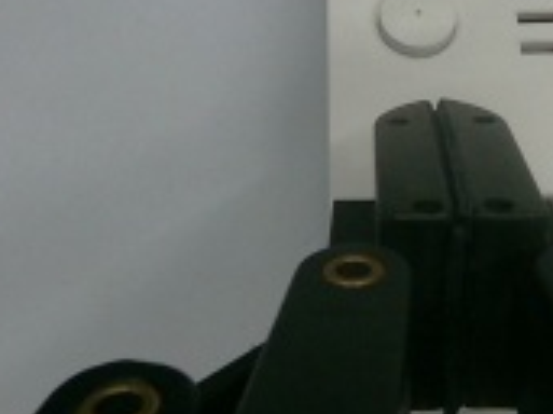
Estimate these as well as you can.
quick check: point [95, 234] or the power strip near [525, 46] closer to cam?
Closer: the power strip near [525, 46]
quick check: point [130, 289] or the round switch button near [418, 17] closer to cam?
Closer: the round switch button near [418, 17]
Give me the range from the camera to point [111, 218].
0.157 metres or so.
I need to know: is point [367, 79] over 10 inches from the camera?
Nope.
